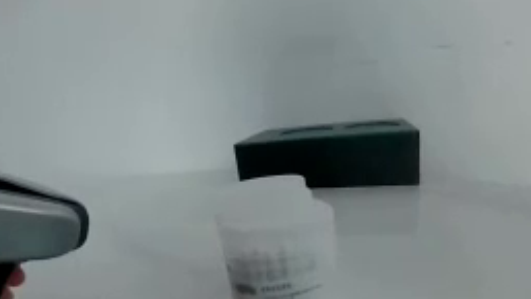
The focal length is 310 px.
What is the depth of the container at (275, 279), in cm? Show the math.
Physical size ~ 3.8 cm
Opposite edges: (231, 291), (333, 270)
Size in pixels = sqrt((333 - 231)**2 + (291 - 270)**2) = 104 px
Depth = focal length * physical size / size in pixels = 310 * 3.8 / 104 = 11.3 cm
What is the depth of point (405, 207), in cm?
30.6
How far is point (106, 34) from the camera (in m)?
0.59
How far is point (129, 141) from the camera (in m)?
0.65
